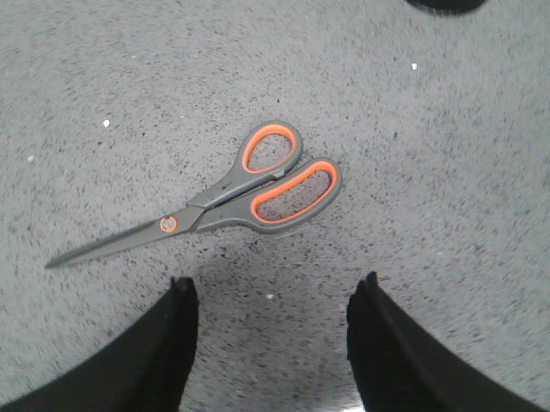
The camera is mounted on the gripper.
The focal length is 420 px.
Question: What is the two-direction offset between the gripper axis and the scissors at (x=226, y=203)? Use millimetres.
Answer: 30 millimetres to the left and 37 millimetres down

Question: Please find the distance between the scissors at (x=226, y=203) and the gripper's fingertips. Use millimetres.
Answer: about 172 millimetres

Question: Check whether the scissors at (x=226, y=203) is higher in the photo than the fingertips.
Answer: yes

